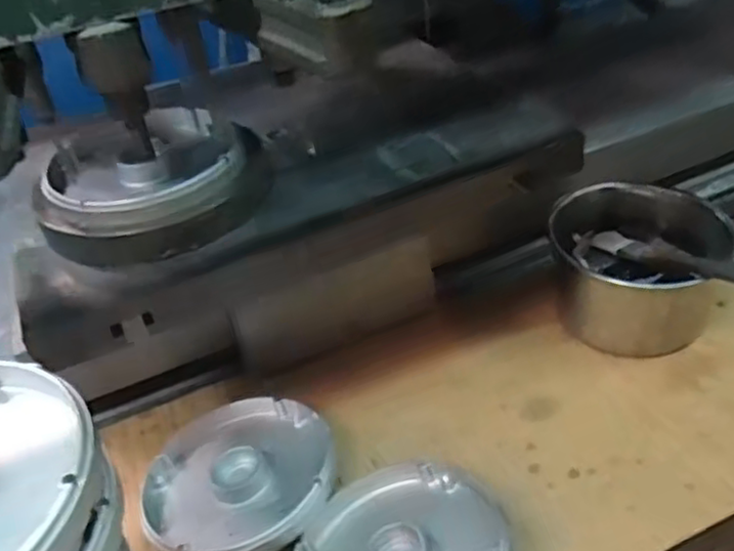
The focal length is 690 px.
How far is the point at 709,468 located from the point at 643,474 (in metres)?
0.048

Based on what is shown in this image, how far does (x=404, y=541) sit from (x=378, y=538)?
0.062 ft

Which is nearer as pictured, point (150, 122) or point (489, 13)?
point (150, 122)

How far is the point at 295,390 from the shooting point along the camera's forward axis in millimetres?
598

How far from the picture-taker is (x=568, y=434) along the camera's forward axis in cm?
52.5

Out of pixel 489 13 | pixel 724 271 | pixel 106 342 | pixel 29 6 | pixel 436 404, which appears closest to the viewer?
pixel 29 6

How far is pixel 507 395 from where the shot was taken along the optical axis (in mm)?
570

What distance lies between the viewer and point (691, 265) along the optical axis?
0.543 meters

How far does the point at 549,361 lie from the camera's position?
59.9 centimetres

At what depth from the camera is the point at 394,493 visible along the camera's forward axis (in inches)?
18.85

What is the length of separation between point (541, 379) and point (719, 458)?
0.144 m

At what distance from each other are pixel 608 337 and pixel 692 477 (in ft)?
0.479

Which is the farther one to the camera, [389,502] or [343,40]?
[389,502]

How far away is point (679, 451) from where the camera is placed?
0.515 metres

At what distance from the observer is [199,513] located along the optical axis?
503 millimetres

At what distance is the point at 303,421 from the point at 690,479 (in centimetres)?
28.7

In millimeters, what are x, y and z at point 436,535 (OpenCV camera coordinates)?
(45, 168, 446)

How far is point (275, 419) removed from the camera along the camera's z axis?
55.5cm

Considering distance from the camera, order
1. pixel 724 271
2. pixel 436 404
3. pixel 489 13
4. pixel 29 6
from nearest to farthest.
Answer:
pixel 29 6 → pixel 724 271 → pixel 436 404 → pixel 489 13

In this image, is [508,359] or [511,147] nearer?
[511,147]

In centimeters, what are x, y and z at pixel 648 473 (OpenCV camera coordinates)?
(20.4, 14.4, 49.6)

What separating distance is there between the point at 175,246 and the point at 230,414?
163mm

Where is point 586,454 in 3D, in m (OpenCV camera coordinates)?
(0.163, 0.133, 0.511)
